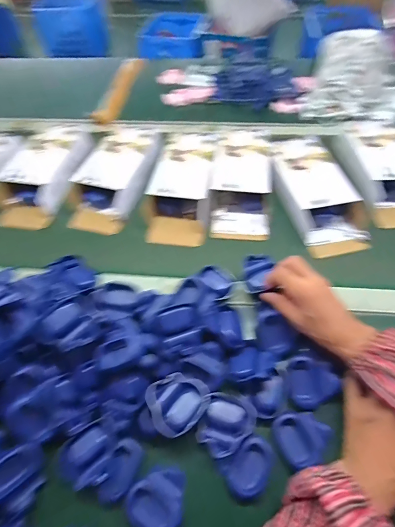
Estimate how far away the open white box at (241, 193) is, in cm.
58.1
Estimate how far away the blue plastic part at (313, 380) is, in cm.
37.5
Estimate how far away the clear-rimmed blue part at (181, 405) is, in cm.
35.5
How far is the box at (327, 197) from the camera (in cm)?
54.9
